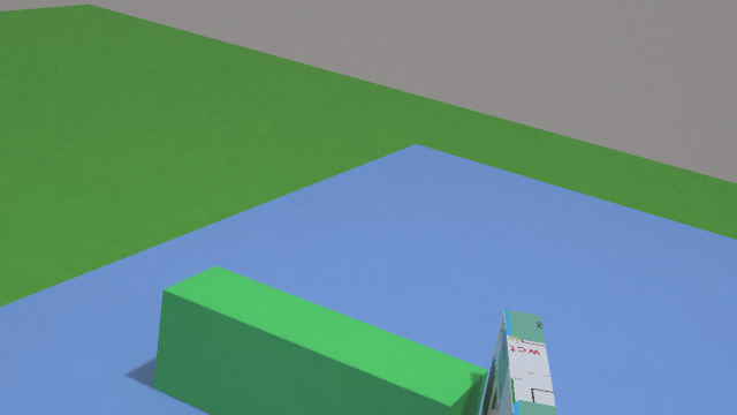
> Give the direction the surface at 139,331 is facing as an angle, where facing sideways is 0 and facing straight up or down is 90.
90 deg
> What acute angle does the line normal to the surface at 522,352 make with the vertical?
0 deg
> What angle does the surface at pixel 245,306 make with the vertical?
90 deg
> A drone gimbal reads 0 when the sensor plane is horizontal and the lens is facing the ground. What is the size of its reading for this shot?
71 deg
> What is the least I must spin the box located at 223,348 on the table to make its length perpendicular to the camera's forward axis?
29 deg
